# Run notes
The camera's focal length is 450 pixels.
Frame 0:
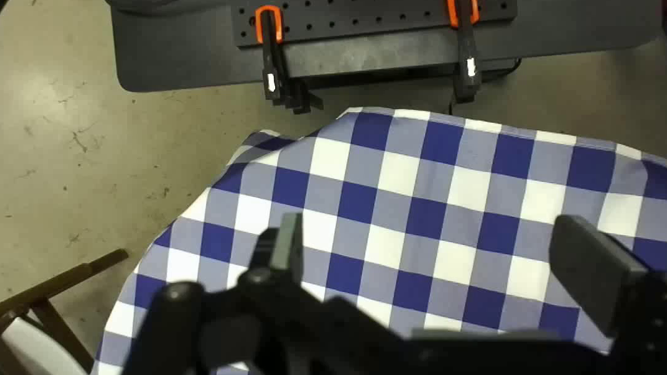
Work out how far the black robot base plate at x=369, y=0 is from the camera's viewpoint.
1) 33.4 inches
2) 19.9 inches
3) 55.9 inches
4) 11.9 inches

2) 19.9 inches

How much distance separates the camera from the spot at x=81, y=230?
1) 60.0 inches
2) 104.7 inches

1) 60.0 inches

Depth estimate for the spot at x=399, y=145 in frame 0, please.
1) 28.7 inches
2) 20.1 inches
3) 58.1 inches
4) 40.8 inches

2) 20.1 inches

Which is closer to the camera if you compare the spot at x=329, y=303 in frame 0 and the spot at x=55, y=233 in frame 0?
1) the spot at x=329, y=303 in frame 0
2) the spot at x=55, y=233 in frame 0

1) the spot at x=329, y=303 in frame 0

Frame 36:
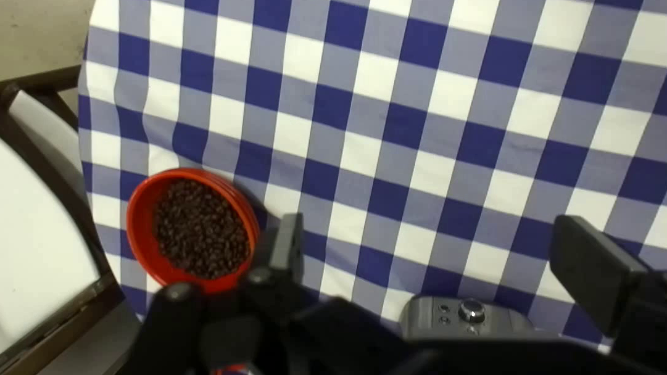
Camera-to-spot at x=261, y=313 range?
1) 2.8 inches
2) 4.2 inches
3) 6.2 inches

2) 4.2 inches

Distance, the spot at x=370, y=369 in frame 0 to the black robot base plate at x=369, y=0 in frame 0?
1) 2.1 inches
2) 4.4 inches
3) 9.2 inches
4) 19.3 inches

4) 19.3 inches

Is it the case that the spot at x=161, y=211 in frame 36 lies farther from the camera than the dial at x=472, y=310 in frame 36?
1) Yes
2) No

1) Yes

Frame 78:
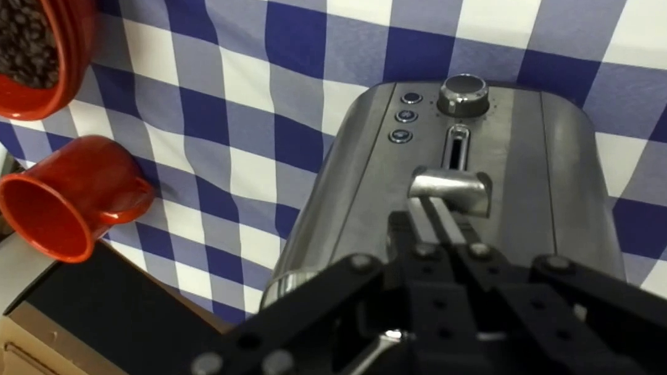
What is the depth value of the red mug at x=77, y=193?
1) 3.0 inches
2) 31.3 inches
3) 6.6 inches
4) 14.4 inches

4) 14.4 inches

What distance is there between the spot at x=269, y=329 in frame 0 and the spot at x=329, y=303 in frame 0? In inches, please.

0.7 inches.

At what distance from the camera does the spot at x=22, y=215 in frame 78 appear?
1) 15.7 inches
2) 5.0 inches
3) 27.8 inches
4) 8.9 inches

1) 15.7 inches

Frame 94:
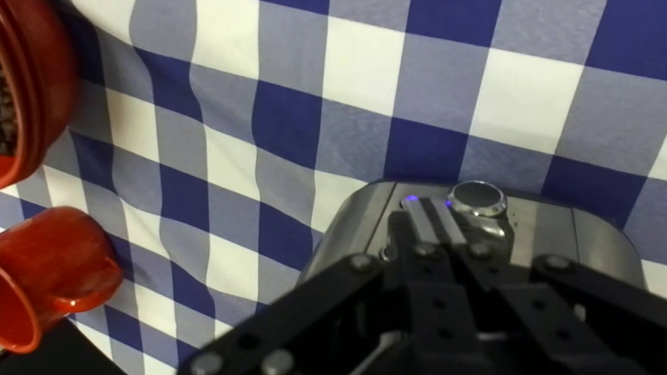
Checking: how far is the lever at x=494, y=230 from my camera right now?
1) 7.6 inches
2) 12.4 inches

1) 7.6 inches

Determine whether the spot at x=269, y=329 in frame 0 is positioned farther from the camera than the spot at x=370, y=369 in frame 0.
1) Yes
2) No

1) Yes

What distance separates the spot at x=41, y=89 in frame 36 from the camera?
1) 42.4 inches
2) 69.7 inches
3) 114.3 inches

1) 42.4 inches

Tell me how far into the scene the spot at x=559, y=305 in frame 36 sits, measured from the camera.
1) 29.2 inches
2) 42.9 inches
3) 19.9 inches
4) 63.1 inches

3) 19.9 inches

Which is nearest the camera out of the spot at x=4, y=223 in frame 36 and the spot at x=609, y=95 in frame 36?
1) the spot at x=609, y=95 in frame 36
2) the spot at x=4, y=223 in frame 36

1) the spot at x=609, y=95 in frame 36

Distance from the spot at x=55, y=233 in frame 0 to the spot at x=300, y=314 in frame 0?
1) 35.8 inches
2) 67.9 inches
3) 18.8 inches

2) 67.9 inches

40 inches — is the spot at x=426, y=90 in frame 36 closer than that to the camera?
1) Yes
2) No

1) Yes

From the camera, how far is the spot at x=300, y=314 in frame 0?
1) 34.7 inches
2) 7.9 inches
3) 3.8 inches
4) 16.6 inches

3) 3.8 inches

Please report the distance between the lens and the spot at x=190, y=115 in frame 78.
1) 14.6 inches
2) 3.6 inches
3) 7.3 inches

1) 14.6 inches

